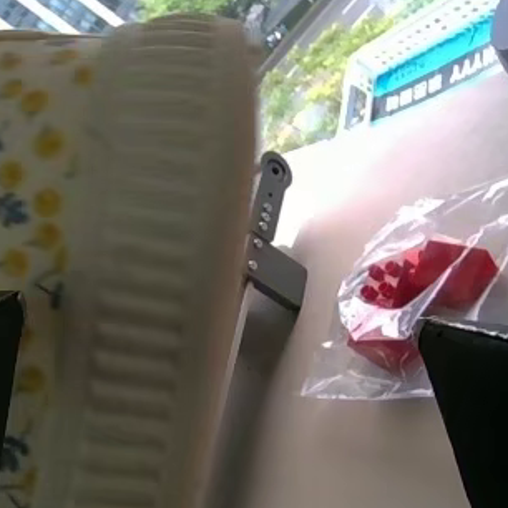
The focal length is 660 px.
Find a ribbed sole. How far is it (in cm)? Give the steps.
Pixel: (153, 281)
Edge pixels: (74, 268), (240, 293)
Size in the image = √((240 - 74)² + (293 - 268)²) = 168 px
Physical size ≈ 2.9 cm
Depth = focal length · physical size / size in the image = 660 · 2.9 / 168 = 11.4 cm
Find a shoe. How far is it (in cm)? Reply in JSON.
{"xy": [78, 180], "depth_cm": 12.0}
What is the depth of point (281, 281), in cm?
53.8
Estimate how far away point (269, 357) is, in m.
0.54
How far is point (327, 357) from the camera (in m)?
0.47
